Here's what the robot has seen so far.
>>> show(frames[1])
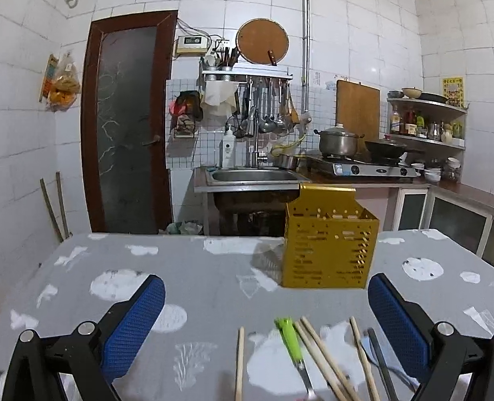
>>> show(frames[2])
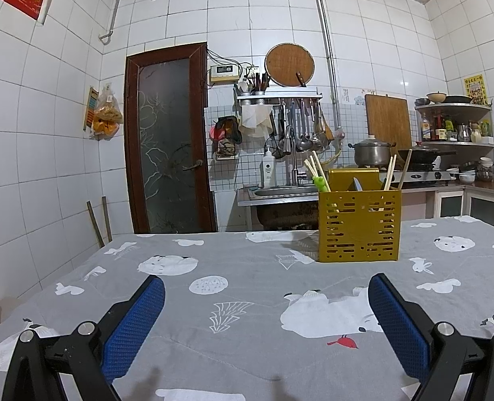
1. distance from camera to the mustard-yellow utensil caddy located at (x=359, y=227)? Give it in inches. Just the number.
15.4
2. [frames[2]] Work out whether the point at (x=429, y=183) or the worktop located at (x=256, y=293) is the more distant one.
point at (x=429, y=183)
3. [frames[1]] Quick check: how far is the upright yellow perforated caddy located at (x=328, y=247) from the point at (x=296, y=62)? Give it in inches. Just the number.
62.5
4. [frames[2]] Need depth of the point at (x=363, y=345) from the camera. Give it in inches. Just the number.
7.7
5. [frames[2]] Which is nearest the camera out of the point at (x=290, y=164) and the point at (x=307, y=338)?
point at (x=307, y=338)
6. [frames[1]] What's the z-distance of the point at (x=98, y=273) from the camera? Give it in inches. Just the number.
15.5
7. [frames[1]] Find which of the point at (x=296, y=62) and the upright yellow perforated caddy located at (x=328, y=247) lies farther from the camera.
point at (x=296, y=62)
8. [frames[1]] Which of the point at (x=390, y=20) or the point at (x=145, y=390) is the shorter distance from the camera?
point at (x=145, y=390)
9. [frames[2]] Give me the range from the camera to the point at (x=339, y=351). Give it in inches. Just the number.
7.7
